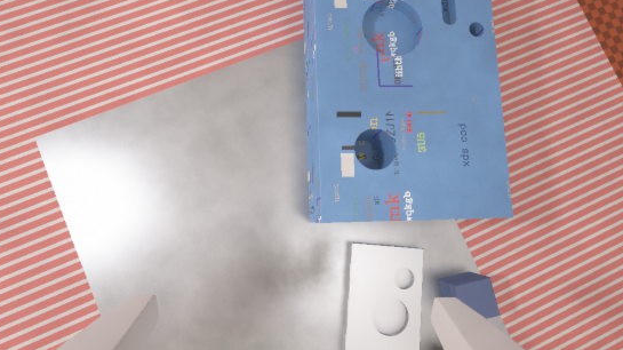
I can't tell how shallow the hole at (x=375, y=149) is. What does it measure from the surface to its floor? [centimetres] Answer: 3
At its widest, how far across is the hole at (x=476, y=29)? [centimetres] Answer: 1
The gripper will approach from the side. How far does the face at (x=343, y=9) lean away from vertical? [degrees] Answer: 90
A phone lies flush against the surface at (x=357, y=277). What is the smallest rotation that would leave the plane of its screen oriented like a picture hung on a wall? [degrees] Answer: 90
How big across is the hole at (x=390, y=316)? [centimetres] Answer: 3
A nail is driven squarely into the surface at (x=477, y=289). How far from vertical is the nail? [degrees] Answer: 0
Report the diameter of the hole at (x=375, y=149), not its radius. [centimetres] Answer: 3
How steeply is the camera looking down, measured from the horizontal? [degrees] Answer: 80
